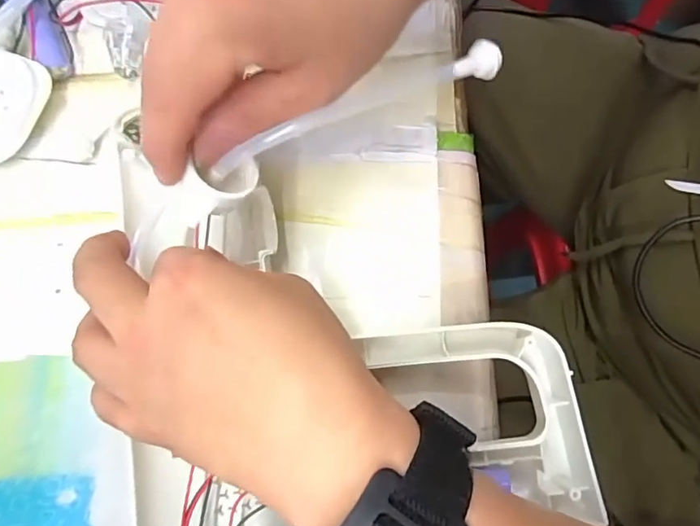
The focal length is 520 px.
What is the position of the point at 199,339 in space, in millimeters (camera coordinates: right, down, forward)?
(-46, 23, 168)

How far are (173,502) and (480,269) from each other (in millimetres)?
172

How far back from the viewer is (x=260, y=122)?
0.188 metres

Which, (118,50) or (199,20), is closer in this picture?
(199,20)

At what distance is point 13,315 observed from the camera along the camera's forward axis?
0.265m

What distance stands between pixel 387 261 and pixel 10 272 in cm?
18.1

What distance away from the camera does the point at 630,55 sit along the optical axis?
42.9cm

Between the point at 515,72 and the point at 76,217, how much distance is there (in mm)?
462

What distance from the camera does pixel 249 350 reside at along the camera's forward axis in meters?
0.165

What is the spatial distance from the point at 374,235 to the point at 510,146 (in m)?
0.329

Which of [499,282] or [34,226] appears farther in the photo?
[499,282]

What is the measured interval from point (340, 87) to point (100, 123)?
0.512 feet

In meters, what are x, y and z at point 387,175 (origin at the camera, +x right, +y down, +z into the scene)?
(0.020, -0.044, 0.260)

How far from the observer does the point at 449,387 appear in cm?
23.7

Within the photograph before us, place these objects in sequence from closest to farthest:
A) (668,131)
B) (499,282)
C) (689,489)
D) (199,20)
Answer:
(199,20) < (668,131) < (689,489) < (499,282)

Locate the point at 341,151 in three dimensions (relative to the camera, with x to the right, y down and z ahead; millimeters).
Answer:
(-3, -56, 261)

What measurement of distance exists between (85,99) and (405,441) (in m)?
0.241

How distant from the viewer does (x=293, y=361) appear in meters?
0.164

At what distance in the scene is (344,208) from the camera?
0.849ft

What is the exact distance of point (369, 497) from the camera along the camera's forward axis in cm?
14.8

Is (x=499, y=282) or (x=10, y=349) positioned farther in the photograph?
(x=499, y=282)

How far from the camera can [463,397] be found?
0.779ft

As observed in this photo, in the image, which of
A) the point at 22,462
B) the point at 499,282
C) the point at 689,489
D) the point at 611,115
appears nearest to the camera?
the point at 22,462
